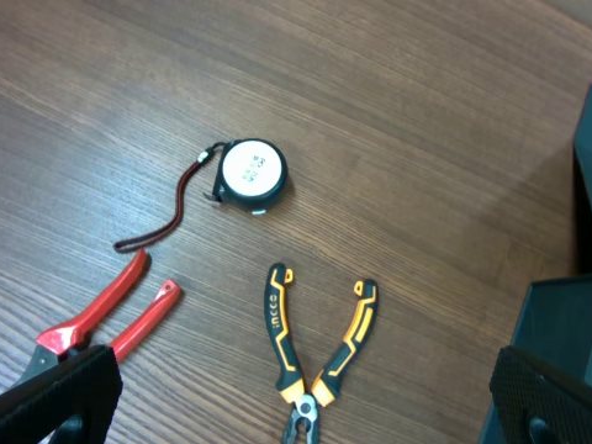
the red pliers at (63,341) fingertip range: 25.5cm
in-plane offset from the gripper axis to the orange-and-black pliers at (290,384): 1.3cm to the left, 16.3cm down
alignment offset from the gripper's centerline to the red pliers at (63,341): 17.1cm to the left, 12.4cm down
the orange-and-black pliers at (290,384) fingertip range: 21.5cm
